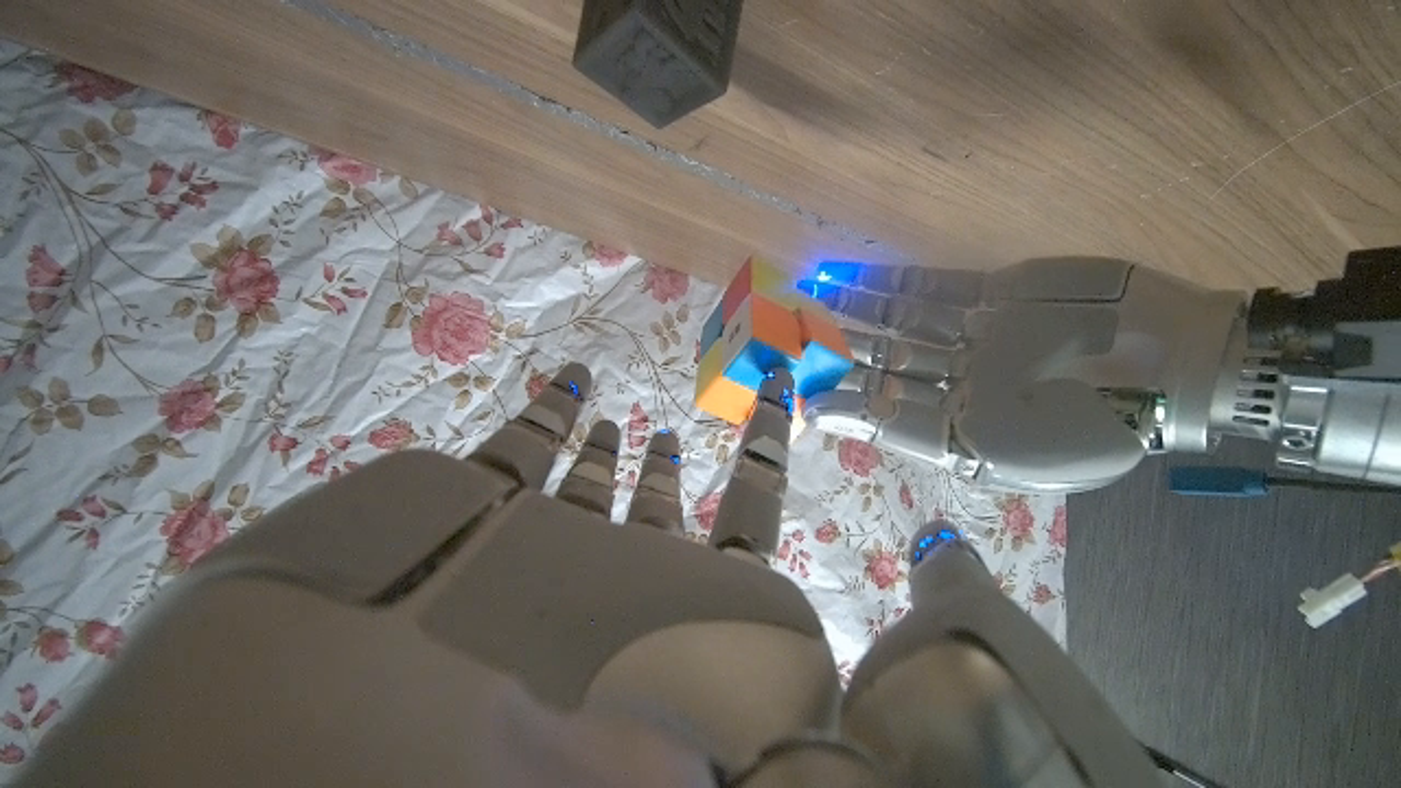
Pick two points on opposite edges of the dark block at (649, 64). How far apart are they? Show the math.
True size ≈ 7.2 cm
Edges: (574, 64), (732, 64)
Apparent size = 732 - 574 = 158 px
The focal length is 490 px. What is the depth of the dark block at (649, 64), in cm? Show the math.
Depth = focal length · true size / apparent size = 490 · 7.2 / 158 = 22.3 cm
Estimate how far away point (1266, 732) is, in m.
1.362
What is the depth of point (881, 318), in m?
0.267
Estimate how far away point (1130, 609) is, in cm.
161.7
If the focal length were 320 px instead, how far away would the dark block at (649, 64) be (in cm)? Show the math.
Depth = focal length · true size / apparent size = 320 · 7.2 / 158 = 14.6 cm
